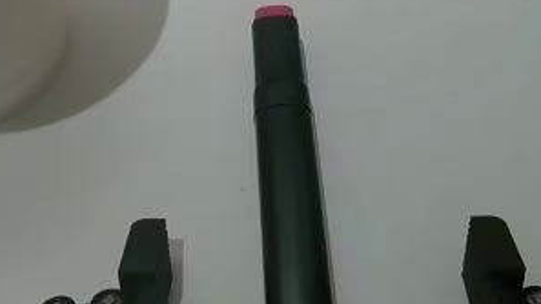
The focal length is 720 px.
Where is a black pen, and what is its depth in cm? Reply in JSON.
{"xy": [299, 303], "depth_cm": 16.0}
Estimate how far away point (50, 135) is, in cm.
20.1
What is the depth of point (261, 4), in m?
0.227
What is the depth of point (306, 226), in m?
0.170
